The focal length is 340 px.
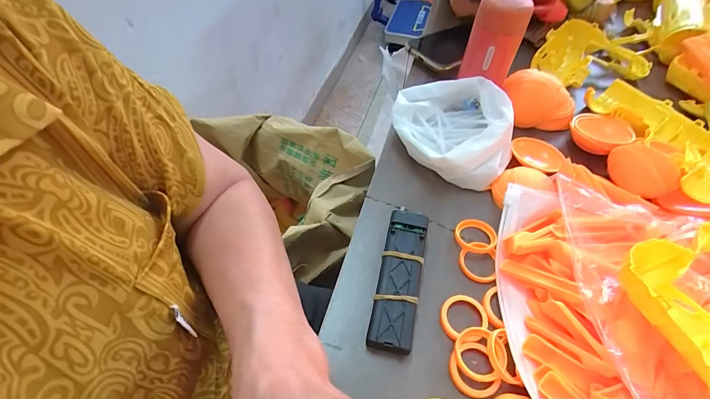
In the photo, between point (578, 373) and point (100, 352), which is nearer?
point (100, 352)

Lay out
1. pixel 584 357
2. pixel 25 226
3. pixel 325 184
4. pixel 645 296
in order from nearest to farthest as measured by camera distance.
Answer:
pixel 25 226, pixel 645 296, pixel 584 357, pixel 325 184

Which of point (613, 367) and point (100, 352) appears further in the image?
point (613, 367)

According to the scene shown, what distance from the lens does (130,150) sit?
199 millimetres

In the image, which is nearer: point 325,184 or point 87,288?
point 87,288

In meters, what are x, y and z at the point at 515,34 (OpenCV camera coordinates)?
(0.153, -0.158, 0.328)

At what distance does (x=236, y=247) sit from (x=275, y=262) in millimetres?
29

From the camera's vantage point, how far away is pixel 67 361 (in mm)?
149

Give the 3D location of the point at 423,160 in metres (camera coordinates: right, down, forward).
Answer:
(0.066, -0.038, 0.334)

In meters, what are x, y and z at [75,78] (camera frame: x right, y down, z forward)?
(-0.143, -0.062, 0.175)

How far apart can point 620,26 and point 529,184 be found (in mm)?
425

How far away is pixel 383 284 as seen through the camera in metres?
0.257

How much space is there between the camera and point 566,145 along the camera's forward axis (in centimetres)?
39.6

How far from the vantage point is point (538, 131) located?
394mm

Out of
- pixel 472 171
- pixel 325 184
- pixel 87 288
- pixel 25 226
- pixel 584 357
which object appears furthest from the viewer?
pixel 325 184

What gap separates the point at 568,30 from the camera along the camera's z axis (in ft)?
1.486

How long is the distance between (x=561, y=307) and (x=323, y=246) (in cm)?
33.6

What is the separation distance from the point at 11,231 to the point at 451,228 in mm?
284

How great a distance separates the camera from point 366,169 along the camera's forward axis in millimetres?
577

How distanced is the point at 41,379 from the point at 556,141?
0.466 m

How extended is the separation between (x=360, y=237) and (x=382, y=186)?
59mm

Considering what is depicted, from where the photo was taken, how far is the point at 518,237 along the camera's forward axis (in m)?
0.284

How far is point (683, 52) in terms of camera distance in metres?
0.434
